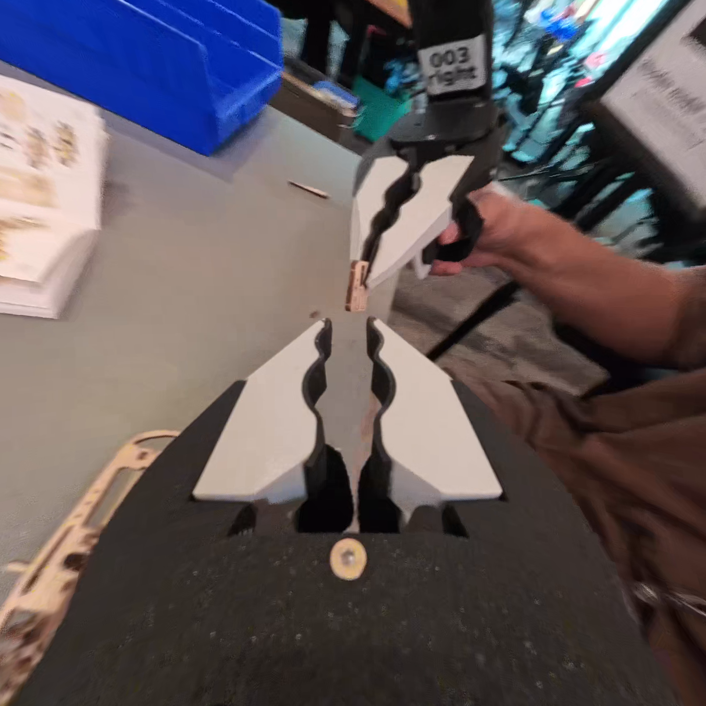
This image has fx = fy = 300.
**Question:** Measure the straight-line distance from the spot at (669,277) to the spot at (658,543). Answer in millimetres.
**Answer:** about 245 millimetres

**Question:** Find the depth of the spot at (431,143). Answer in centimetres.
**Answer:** about 19.2 centimetres

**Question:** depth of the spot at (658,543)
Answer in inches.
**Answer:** about 8.3 inches

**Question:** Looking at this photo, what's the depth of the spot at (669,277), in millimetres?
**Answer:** about 293 millimetres

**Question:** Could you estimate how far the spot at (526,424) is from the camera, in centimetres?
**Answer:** about 31.5 centimetres

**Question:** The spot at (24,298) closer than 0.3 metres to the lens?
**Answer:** yes

